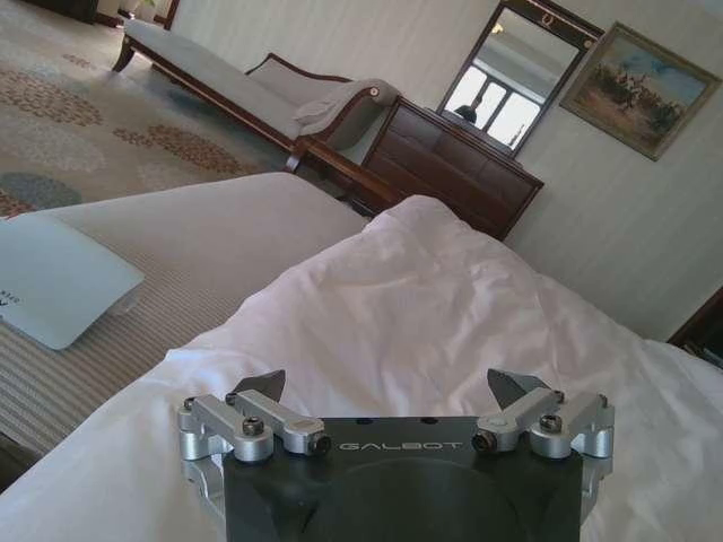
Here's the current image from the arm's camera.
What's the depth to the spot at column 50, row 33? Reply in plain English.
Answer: 10.3 feet.
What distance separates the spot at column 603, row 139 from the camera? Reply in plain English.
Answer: Depth: 10.5 feet.
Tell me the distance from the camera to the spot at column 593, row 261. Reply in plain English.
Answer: 11.3 feet or so.
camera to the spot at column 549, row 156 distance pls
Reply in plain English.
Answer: The camera is 10.9 feet from the spot at column 549, row 156.
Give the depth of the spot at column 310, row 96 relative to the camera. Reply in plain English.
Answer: 11.2 feet.
